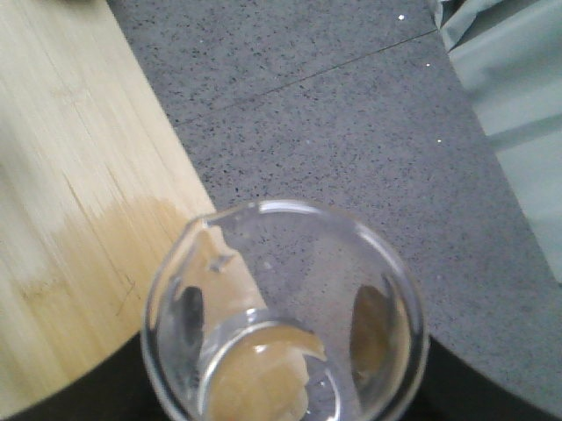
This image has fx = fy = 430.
camera range to the point at (190, 266) (mm): 125
the point at (207, 138) distance to camera (mm): 312
estimated depth of the point at (547, 65) (mm): 427
the point at (457, 213) observed depth (mm): 436
